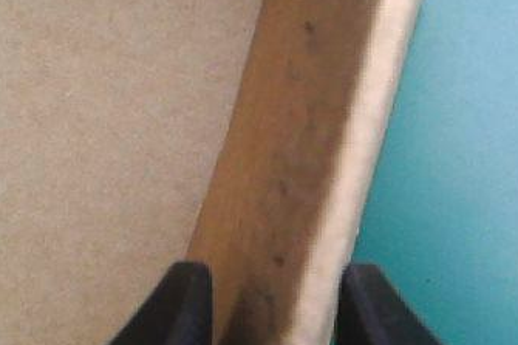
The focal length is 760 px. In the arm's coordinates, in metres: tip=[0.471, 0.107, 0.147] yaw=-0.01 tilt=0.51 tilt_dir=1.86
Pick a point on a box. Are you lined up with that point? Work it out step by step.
Box: at (90, 44)
Where the gripper would land: (274, 318)
Gap right in the image ≈ -0.061 m
Gap up in the image ≈ 0.061 m
Image right, in the arm's axes = (cos(yaw), sin(yaw)) = (cos(-0.01), sin(-0.01)) = (1.000, -0.010)
Image up, in the arm's axes = (-sin(yaw), cos(yaw)) = (0.010, 1.000)
Move = gap right × image right + gap up × image up = -0.061 × (1.000, -0.010) + 0.061 × (0.010, 1.000) = (-0.060, 0.062) m
Goal = tip + move = (0.471, 0.107) + (-0.060, 0.062) = (0.411, 0.169) m
Length of the move = √((-0.060)² + 0.062²) = 0.086 m
Lined up (within 0.02 m)? 0.086 ≥ 0.02, so no
